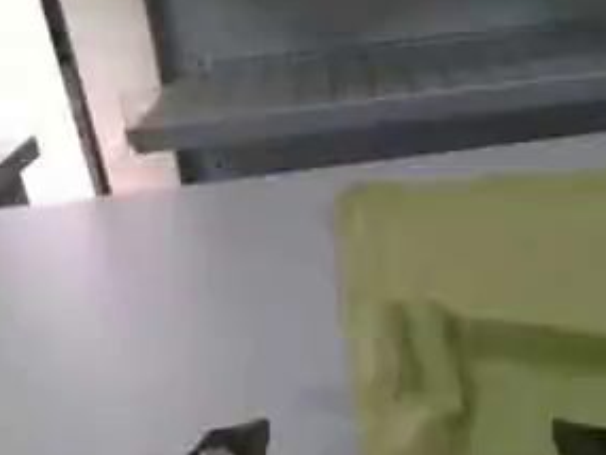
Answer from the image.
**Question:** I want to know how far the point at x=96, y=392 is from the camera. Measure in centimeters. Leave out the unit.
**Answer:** 31.3

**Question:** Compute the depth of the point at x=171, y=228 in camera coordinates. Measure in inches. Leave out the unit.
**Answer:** 18.9

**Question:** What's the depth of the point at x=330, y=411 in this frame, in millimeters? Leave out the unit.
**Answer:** 274

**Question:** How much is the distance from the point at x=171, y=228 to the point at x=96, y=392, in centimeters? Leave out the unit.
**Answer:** 18.1

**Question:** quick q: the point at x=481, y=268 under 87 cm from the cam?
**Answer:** Yes

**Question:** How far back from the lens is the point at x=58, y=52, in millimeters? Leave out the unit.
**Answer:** 881

